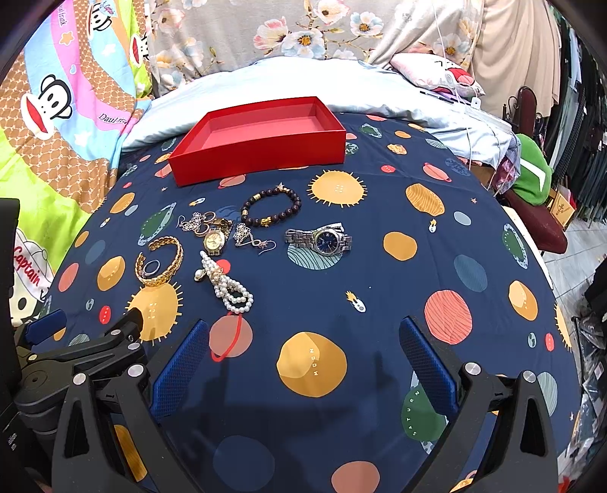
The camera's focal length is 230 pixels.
The z-distance from the camera to the surface at 307,434 is 0.116m.
The z-distance from the camera to the surface at 427,177 is 0.287m.
The z-distance from the camera to the surface at 274,170 is 0.298m.
The z-distance from the camera to the surface at 378,182 is 0.273m.
The z-distance from the camera to the surface at 380,113 is 0.449m.
The z-distance from the camera to the surface at 140,312 is 0.140m.
The camera is separated from the surface at 189,311 by 0.175m.
Measured in 3D, the distance from the surface at 274,170 to the surface at 189,311 is 0.210m.
